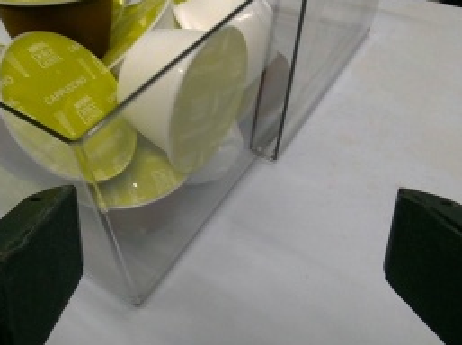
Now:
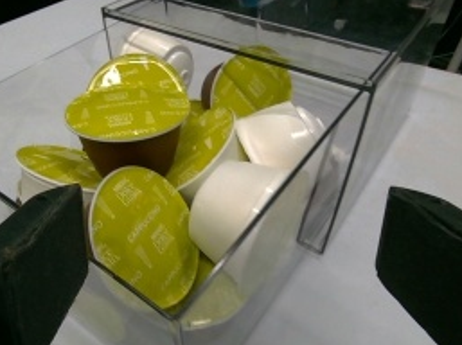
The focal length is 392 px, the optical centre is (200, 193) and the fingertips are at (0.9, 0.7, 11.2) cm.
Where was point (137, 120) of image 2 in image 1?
out of view
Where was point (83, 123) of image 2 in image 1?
out of view
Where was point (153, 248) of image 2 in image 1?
[77, 117]
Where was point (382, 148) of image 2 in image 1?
[338, 63]
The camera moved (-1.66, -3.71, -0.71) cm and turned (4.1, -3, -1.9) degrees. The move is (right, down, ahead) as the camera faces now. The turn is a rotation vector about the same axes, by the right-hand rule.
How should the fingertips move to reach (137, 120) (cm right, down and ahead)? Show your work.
In image 1: out of view, so can't triangulate
Estimated depth ~ 15.6 cm
Right of the camera = (x - centre x) * depth / focal length = (137 - 200) * 15.6 / 392 = -2.5 cm
Down from the camera = (y - centre y) * depth / focal length = (120 - 193) * 15.6 / 392 = -2.9 cm
Offset = (right, down, depth) - fingertips = (-2.5, -2.9, 15.6) - (0.9, 0.7, 11.2) = (-3.4, -3.6, 4.4) cm
If I closed now, would that point be between the fingertips? no
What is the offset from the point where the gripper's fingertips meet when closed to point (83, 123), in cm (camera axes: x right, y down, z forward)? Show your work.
In image 1: out of view, so can't triangulate
Estimated depth ~ 15.7 cm
Right of the camera = (x - centre x) * depth / focal length = (83 - 200) * 15.7 / 392 = -4.7 cm
Down from the camera = (y - centre y) * depth / focal length = (123 - 193) * 15.7 / 392 = -2.8 cm
Offset = (right, down, depth) - fingertips = (-4.7, -2.8, 15.7) - (0.9, 0.7, 11.2) = (-5.6, -3.5, 4.5) cm
If I closed now, would that point be between the fingertips? no
